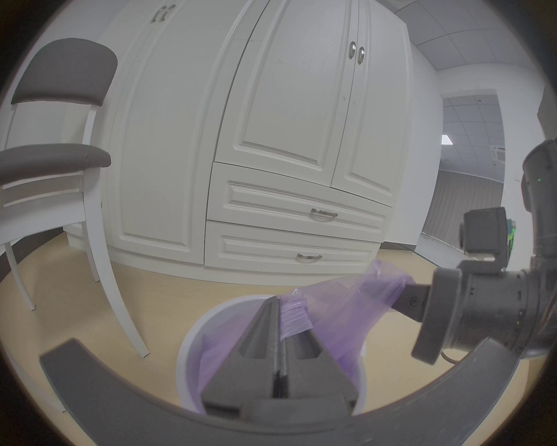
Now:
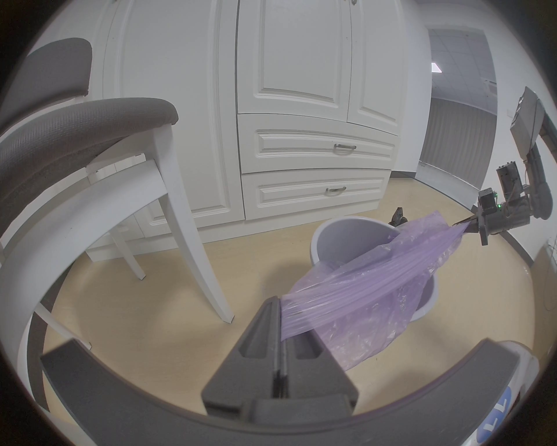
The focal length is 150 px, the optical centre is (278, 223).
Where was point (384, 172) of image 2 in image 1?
[371, 244]
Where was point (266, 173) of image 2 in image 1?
[231, 225]
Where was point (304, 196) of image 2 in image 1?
[271, 257]
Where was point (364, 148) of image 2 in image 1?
[348, 216]
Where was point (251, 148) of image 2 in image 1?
[220, 197]
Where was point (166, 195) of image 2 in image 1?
[85, 222]
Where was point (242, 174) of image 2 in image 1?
[207, 220]
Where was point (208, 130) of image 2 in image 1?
[185, 170]
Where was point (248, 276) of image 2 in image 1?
[182, 322]
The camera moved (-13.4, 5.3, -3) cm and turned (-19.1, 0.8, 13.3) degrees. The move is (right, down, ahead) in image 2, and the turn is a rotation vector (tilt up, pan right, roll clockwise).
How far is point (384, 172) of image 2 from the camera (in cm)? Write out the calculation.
Same point in image 1: (371, 244)
Lens distortion: too large to triangulate
Estimated depth: about 67.2 cm
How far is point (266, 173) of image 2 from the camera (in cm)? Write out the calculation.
Same point in image 1: (231, 225)
Lens distortion: small
Corrected for the turn = (231, 225) rotated by (19.1, -0.8, -13.3) degrees = (223, 186)
Shift in x = 223 - 266 = -43 px
Pixels from centre = 223 - 278 = -55 px
Depth = (focal length * move right - pixels from centre * move ahead) / shift = (150 * (-13.4) - (-55) * (-3)) / (-43) = (-2010 - 165) / (-43) = -2175 / (-43) = 50.6 cm
